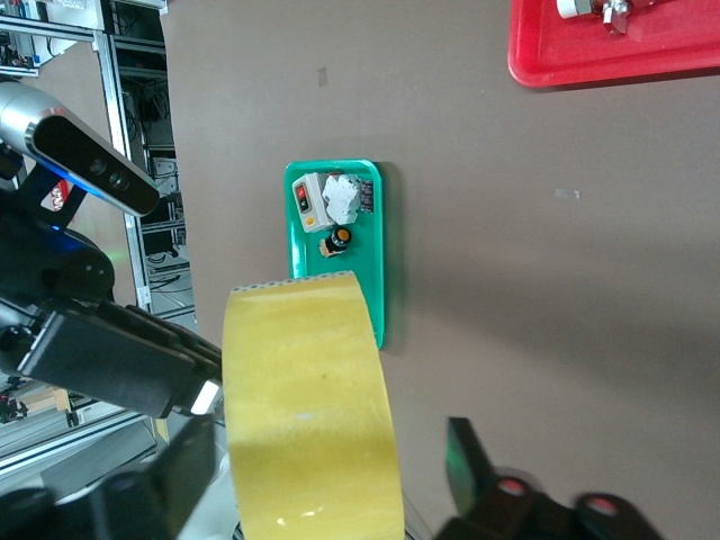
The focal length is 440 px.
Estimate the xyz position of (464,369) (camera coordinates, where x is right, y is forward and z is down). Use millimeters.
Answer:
(155, 668, 150)

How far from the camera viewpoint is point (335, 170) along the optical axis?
2.502ft

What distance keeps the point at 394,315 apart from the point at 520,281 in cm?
24.6

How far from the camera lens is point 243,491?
140 millimetres

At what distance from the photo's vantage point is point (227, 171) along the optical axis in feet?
3.546

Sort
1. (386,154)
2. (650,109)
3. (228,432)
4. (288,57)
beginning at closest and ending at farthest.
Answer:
(228,432)
(650,109)
(386,154)
(288,57)

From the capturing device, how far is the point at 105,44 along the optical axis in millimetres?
1666

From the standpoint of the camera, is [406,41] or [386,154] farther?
[386,154]

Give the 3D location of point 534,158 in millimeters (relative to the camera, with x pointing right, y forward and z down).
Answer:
(209, 527, -138)

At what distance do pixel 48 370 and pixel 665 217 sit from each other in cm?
53.1

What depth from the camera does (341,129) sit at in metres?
0.760

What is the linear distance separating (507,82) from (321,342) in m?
0.496

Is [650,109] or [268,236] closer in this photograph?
[650,109]

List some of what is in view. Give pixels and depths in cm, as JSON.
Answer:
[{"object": "roll", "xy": [305, 394], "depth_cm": 14.7}]

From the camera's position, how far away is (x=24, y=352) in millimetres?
219

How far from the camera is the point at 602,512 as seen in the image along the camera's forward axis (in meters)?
0.096

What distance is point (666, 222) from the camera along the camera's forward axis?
17.41 inches

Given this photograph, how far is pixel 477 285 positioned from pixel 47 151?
529 mm
